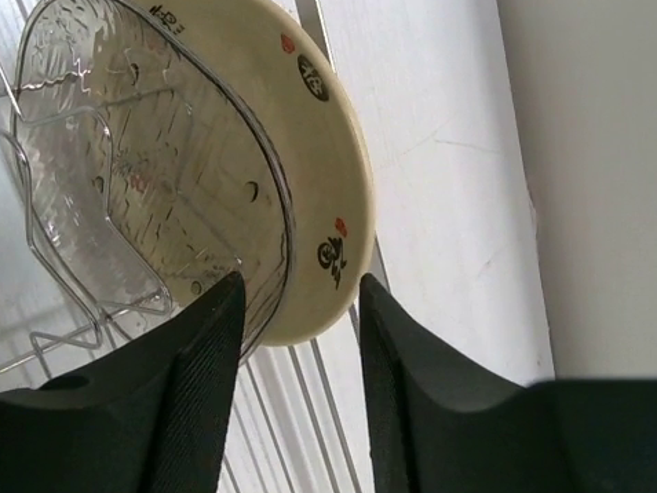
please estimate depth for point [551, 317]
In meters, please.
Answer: The depth is 0.53 meters.
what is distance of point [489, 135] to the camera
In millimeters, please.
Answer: About 440 millimeters from the camera.
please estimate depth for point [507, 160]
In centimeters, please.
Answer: The camera is 46 centimeters from point [507, 160].
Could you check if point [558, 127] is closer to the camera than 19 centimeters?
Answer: Nope
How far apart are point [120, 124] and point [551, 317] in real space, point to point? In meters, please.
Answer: Just about 0.45 meters.
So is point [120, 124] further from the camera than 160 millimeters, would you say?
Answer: Yep
